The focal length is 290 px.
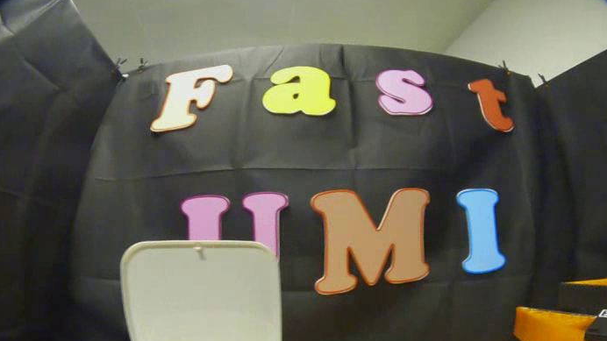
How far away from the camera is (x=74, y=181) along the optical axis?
2.221ft

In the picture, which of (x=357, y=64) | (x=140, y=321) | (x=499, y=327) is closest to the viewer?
(x=140, y=321)

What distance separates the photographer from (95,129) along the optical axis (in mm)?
790

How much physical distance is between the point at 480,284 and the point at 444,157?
0.436m

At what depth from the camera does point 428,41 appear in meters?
1.911

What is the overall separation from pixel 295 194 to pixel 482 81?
848mm

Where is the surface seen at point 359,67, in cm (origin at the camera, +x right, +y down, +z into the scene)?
(19.0, -42.3, 91.6)

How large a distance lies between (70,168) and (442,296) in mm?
1201

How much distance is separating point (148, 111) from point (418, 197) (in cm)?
93.5

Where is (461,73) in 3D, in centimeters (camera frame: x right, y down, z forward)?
(58.2, -45.7, 87.8)

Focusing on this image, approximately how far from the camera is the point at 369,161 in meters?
0.773

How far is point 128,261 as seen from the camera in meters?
0.252

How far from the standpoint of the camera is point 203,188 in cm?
75.1

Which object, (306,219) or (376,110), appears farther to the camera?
(376,110)

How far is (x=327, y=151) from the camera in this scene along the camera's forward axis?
79.1 cm

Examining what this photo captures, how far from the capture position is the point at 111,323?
57.5 cm

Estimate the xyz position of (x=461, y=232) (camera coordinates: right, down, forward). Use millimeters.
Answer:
(449, 177, 675)

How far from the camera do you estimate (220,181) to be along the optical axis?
758 mm

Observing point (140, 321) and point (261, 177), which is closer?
point (140, 321)

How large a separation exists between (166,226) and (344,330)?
605mm

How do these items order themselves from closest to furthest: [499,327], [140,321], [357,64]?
[140,321], [499,327], [357,64]

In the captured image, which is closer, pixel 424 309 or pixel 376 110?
pixel 424 309

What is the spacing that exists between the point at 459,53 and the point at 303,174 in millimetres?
1862
